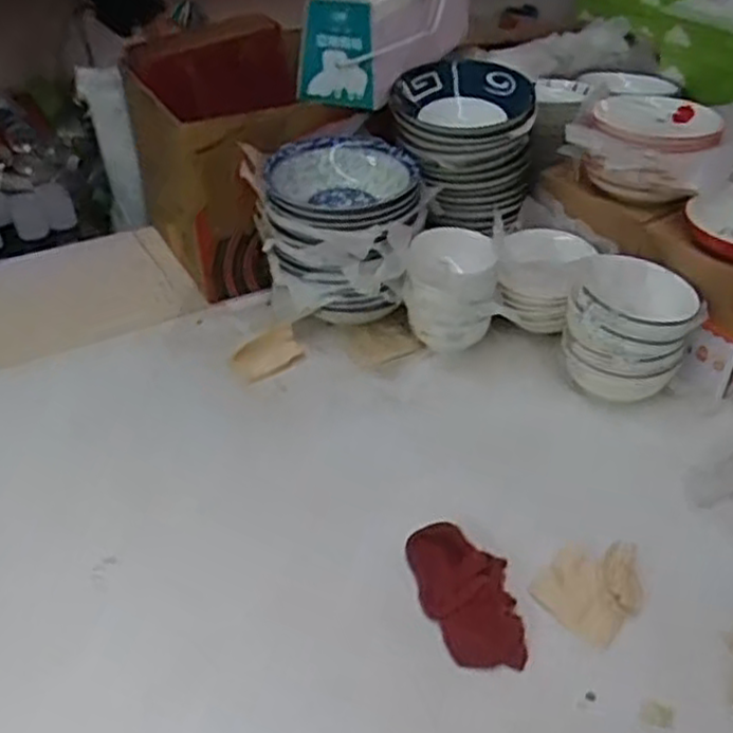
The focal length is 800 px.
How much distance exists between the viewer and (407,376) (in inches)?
41.13

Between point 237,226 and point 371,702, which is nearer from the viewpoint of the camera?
point 371,702

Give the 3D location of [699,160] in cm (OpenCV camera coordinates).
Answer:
(42.5, -26.3, 98.6)

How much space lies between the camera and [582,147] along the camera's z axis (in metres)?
1.04

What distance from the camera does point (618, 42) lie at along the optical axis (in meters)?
1.42

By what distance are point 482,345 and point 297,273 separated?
0.26 metres

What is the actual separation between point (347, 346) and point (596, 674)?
54.9 centimetres

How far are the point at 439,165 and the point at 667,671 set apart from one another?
66.9cm

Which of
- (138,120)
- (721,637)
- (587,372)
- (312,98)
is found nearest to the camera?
(721,637)

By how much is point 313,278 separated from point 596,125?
16.83 inches

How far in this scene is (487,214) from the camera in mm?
1117

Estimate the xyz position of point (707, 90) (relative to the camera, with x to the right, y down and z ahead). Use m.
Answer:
(0.564, -0.458, 1.278)

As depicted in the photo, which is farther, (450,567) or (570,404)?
(570,404)

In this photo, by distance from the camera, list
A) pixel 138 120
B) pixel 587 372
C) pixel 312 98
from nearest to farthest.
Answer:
pixel 587 372
pixel 312 98
pixel 138 120

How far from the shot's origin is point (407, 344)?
1.10 m

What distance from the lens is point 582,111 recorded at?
1.08m

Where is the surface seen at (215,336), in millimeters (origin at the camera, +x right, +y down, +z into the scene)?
(-208, -41, 1112)

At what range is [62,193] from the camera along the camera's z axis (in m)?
1.81

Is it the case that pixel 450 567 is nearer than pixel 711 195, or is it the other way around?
pixel 450 567

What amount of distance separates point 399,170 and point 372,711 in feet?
2.24

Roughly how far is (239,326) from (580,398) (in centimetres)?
48.0

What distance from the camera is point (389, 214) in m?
0.99

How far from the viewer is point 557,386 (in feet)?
3.40
